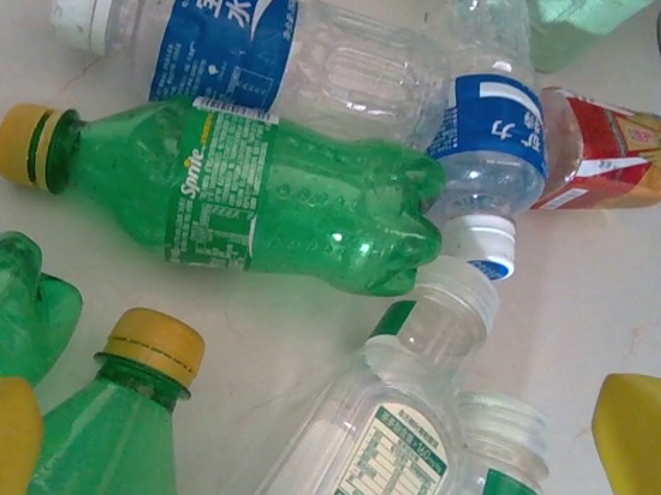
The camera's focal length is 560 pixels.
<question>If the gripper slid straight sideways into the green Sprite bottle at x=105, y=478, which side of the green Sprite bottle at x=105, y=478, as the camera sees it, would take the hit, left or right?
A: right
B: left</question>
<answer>A: right</answer>
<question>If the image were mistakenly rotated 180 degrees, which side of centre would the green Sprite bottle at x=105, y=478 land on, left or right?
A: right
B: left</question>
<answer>A: right</answer>
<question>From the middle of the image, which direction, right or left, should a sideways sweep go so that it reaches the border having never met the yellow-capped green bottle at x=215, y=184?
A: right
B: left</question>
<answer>A: right</answer>
